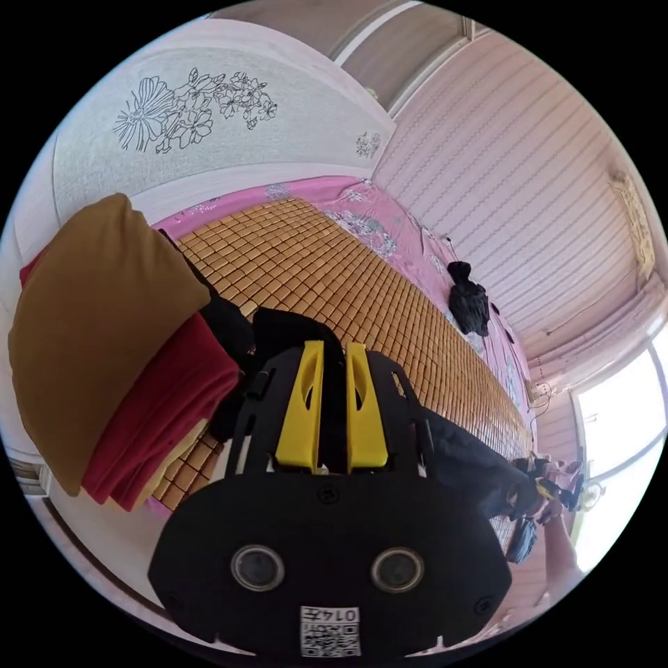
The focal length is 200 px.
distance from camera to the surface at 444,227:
1.329 metres
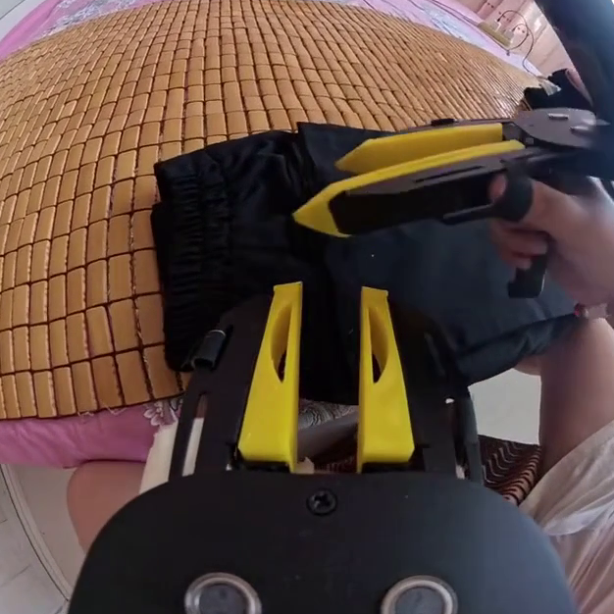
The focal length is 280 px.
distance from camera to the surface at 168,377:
0.186 metres
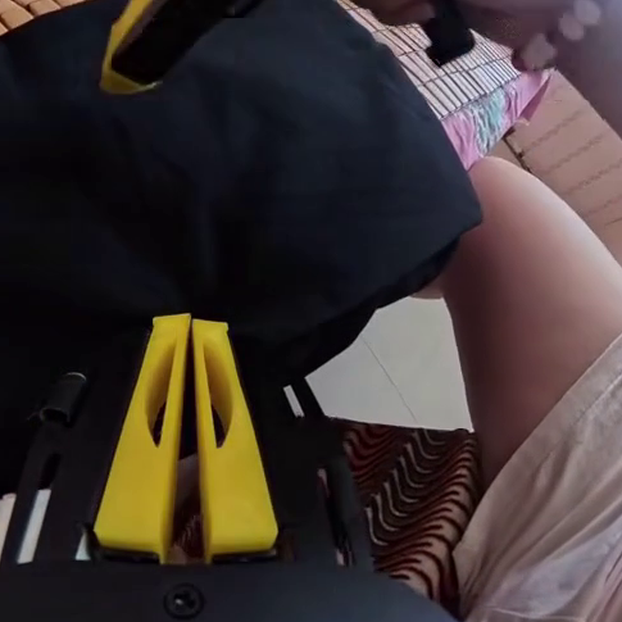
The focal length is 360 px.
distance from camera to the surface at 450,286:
0.351 metres
